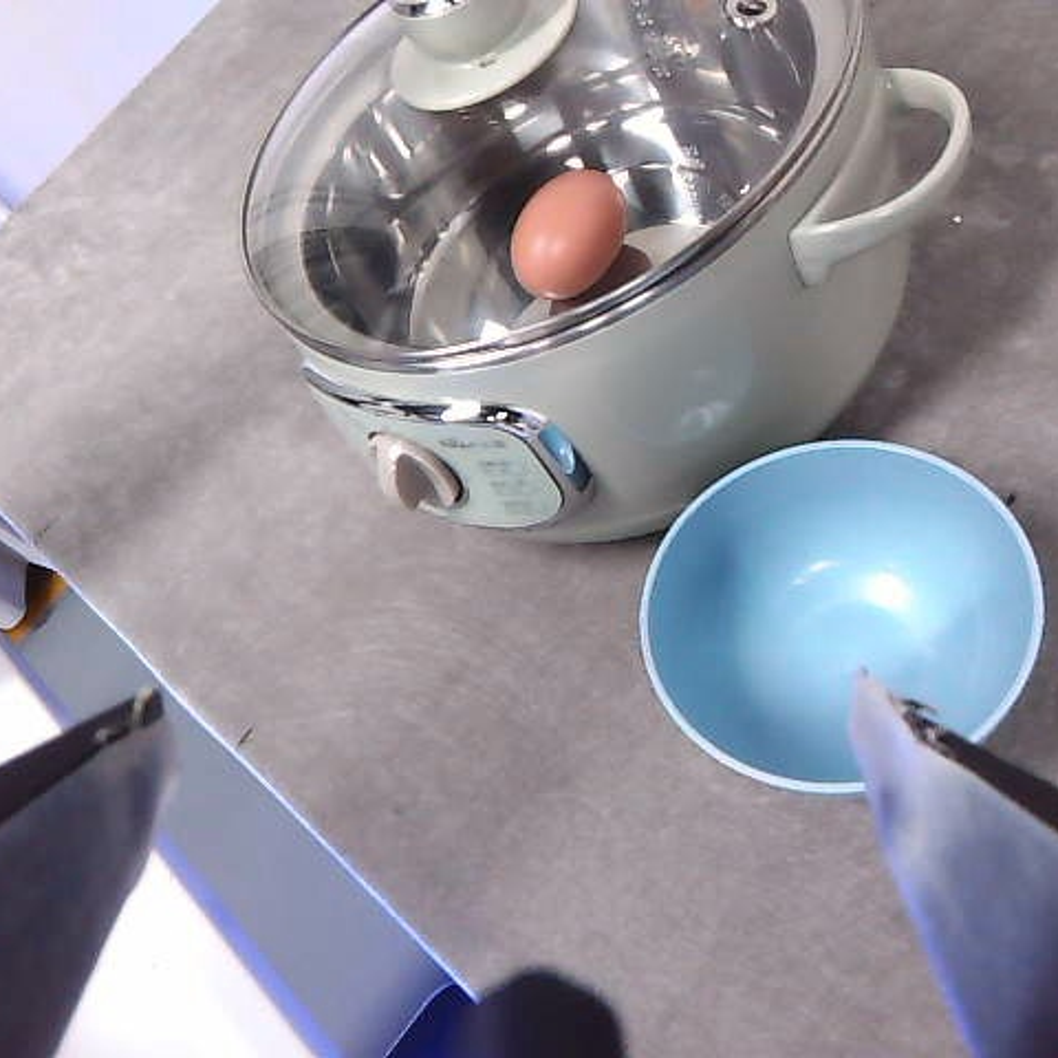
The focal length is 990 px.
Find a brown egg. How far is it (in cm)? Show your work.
Location: (571, 225)
Endpoints: (521, 283), (616, 188)
Size in the image = √((616 - 521)² + (283 - 188)²) = 134 px
Real size ≈ 5.4 cm
Depth = focal length × real size / size in the image = 990 × 5.4 / 134 = 39.9 cm
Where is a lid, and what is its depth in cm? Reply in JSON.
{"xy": [384, 199], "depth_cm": 45.4}
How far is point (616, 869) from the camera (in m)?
0.089
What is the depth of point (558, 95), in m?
0.455
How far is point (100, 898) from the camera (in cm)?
9.5
